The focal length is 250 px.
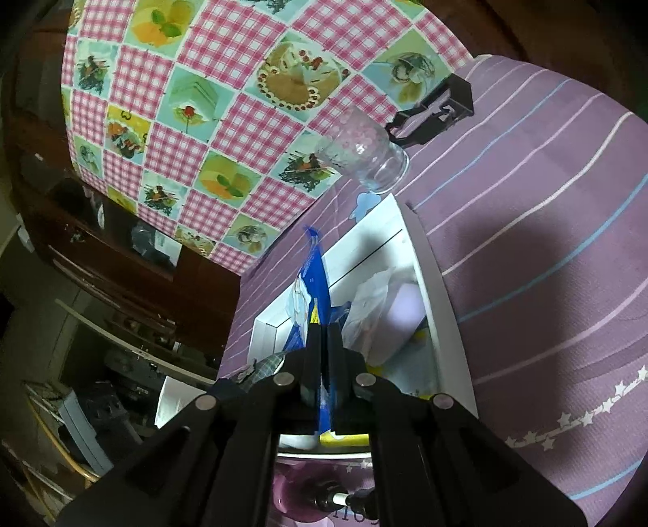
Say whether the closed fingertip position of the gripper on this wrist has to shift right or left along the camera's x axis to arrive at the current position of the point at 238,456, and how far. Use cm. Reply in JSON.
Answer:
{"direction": "left", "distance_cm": 2.1}

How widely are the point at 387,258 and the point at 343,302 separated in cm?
6.8

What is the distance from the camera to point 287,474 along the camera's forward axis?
13.0 cm

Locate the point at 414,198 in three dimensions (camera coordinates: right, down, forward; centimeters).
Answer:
(9.7, -7.1, 23.9)

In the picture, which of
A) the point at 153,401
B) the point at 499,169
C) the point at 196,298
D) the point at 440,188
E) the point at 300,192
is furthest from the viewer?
the point at 153,401

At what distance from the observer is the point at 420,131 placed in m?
0.26

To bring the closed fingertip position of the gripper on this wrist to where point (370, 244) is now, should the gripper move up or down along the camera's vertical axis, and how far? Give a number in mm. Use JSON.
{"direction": "up", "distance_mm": 60}

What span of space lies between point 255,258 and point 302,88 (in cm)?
45.5

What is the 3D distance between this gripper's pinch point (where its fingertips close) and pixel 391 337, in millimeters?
44

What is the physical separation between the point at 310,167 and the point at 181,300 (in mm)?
831

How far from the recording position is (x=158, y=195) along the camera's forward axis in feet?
1.54

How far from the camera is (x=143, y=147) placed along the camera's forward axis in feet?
1.16

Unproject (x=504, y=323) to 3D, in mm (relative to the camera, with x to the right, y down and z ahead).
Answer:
(107, 32, 113)

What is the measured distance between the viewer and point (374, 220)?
22.9cm

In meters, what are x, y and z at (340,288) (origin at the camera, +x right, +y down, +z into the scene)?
(0.022, 0.024, 0.279)

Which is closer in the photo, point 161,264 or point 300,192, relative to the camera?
point 300,192

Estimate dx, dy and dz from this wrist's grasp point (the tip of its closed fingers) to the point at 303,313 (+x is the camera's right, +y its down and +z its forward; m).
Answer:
(-0.012, -0.008, 0.027)

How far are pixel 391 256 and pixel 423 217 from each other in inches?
1.92

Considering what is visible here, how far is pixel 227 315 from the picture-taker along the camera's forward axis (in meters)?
1.00

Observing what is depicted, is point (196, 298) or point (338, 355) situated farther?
point (196, 298)

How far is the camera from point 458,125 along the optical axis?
21.8 cm

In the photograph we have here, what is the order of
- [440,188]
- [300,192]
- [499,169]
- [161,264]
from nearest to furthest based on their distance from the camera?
[499,169] < [440,188] < [300,192] < [161,264]

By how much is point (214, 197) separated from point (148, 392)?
353.1 cm

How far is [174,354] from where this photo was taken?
206.7 centimetres

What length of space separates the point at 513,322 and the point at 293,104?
1.270 ft

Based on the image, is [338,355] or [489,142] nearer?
[338,355]

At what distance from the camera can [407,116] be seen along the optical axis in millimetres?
321
